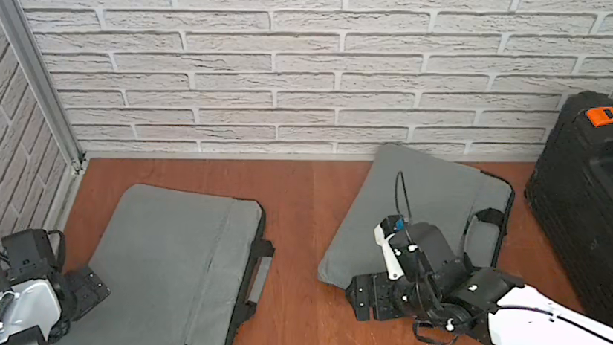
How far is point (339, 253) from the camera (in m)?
1.03
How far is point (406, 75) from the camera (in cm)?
111.3
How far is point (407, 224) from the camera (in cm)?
76.8
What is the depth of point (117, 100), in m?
1.16
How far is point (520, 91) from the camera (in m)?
1.14
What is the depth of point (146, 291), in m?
0.95
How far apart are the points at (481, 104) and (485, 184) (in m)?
0.17
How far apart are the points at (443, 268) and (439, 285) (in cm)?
2.2
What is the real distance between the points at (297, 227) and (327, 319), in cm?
21.4
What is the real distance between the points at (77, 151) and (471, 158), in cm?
91.4
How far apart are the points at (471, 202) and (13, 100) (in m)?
0.92
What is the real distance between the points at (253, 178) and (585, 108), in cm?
66.7
